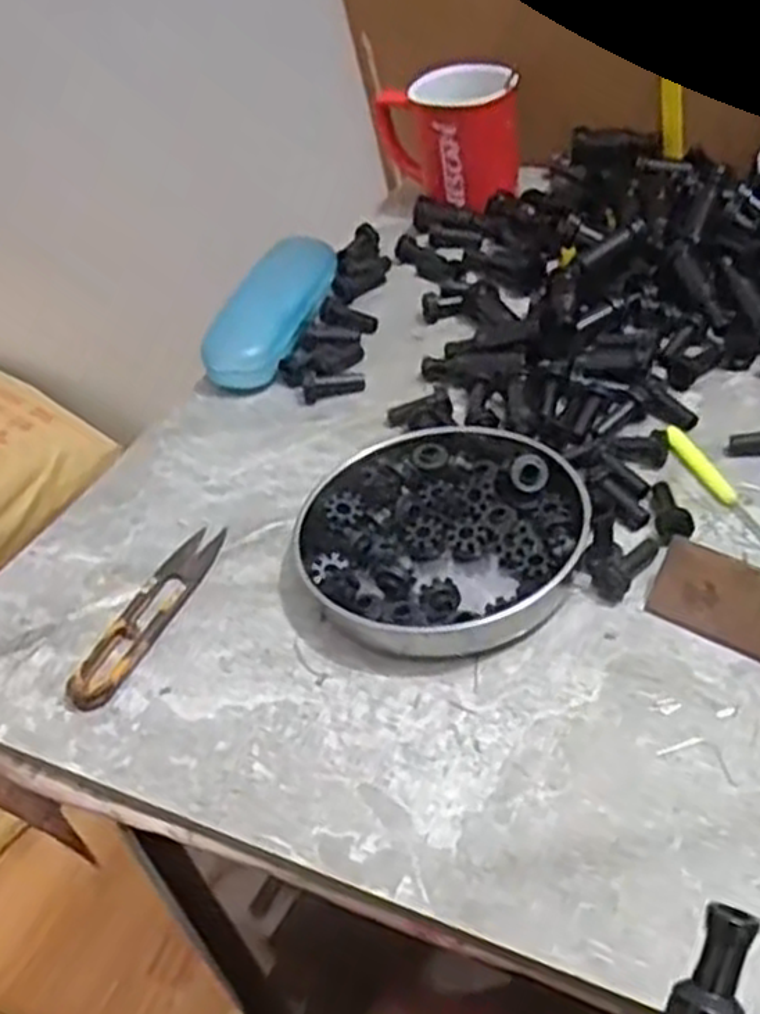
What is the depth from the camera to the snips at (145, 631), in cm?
47.2
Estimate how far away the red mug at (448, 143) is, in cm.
72.9
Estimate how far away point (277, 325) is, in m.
0.62
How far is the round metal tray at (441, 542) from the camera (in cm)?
47.6
